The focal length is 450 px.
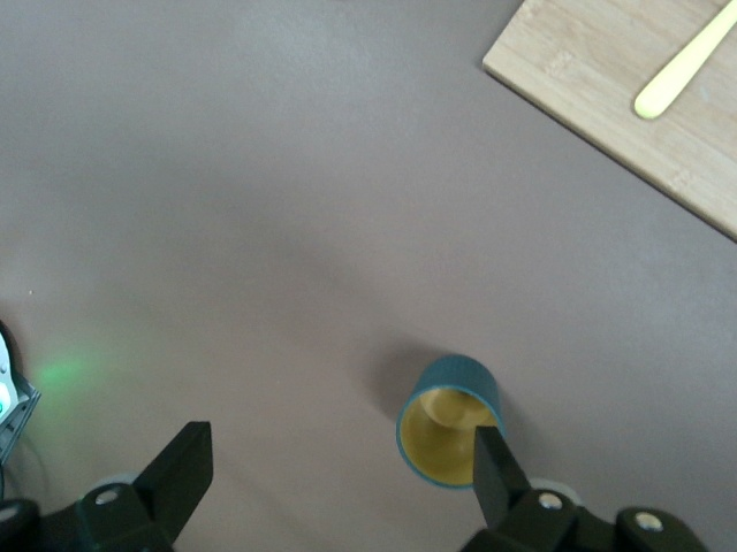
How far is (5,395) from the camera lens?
55.1 centimetres

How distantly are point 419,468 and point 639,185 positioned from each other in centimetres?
29.4

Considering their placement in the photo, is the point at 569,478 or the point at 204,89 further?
the point at 204,89

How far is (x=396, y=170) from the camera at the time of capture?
0.42 meters

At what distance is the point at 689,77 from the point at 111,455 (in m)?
0.70

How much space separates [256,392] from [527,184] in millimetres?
345

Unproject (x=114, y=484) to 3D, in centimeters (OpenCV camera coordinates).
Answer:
(-6.4, 5.1, 11.0)

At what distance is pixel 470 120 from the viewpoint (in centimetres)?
39.7

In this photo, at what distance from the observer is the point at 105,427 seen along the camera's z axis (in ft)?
1.77

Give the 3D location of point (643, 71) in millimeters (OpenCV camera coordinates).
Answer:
(213, -165, 348)

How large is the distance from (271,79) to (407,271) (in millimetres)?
232

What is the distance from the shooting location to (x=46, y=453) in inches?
22.36

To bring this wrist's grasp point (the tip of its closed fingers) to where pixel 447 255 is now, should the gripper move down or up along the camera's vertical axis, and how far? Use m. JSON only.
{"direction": "up", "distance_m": 0.085}

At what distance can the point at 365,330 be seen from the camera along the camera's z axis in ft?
1.45

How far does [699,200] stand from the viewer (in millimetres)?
350

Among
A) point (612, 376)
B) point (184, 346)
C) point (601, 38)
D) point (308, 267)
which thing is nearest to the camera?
point (601, 38)

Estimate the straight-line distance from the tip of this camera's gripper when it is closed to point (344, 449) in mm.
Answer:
319

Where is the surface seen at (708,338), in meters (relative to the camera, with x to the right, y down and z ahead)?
(0.280, 0.048, 0.368)

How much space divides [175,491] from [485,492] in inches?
3.52

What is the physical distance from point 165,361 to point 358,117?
1.126ft

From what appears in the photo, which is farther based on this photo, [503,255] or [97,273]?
[97,273]

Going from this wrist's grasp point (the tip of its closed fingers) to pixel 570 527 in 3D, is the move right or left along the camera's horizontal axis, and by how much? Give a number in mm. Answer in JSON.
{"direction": "right", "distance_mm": 54}

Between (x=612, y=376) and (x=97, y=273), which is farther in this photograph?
(x=97, y=273)

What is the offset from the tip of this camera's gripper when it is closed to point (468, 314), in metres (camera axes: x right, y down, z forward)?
(0.100, -0.031, 0.252)

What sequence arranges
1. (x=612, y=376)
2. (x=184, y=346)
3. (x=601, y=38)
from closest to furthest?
1. (x=601, y=38)
2. (x=612, y=376)
3. (x=184, y=346)

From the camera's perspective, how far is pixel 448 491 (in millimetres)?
440

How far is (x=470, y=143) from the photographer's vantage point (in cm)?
39.9
